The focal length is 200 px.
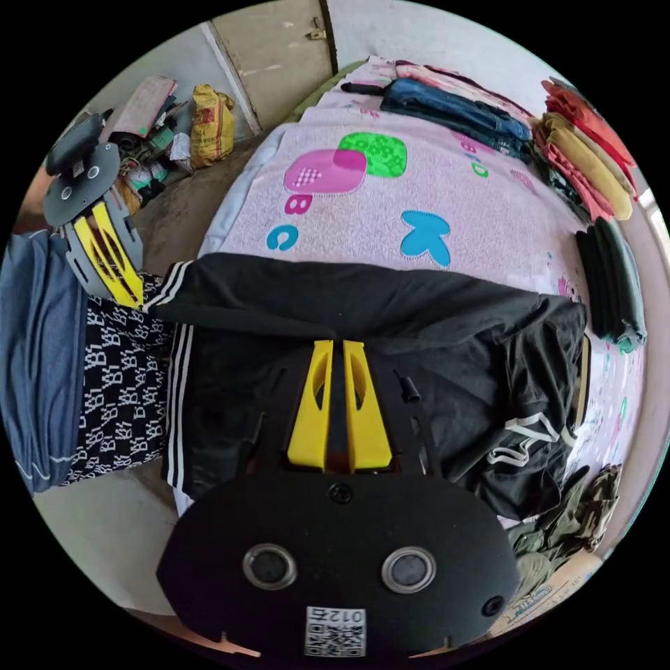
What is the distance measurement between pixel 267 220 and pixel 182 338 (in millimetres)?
227

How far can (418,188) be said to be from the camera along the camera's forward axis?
26.1 centimetres

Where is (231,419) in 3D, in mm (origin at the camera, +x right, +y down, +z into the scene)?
(-136, 102, 227)

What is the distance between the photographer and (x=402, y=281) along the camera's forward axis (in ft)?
0.770

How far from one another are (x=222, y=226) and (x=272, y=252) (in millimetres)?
129

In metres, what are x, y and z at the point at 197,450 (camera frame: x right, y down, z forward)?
(-0.205, 0.163, 0.223)

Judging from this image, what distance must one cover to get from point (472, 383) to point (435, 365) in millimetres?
66

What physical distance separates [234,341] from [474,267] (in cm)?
36.3

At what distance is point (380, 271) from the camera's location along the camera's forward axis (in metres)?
0.239

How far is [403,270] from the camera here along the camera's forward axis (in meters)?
0.246

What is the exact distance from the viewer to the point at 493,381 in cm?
21.9

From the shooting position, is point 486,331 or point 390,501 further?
point 486,331

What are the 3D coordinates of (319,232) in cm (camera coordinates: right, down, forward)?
(-2.0, -16.1, 26.3)

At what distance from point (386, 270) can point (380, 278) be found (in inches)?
0.65

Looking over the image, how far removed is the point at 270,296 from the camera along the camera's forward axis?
23.6 centimetres

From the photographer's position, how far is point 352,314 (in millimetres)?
234

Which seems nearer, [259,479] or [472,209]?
[259,479]

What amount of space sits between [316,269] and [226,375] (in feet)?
0.598

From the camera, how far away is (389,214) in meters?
0.260

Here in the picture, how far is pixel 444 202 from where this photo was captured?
25.6 cm
